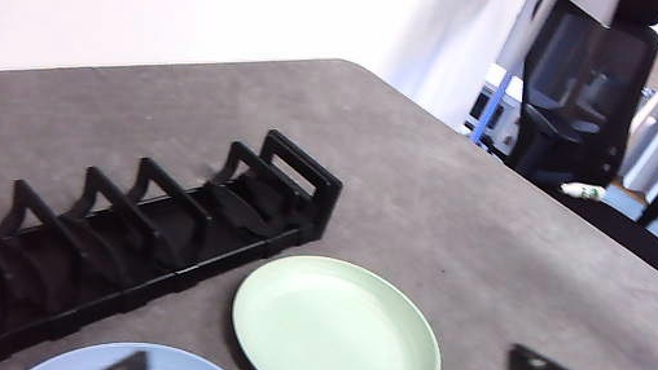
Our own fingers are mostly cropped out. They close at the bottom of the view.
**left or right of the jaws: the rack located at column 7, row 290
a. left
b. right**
a

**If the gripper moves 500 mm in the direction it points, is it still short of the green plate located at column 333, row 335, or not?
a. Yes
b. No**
b

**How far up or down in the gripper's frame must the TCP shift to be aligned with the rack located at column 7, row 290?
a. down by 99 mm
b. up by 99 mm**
a

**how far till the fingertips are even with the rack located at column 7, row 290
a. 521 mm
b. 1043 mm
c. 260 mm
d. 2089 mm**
c

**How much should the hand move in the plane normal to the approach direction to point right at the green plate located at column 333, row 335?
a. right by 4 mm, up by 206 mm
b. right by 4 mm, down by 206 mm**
b

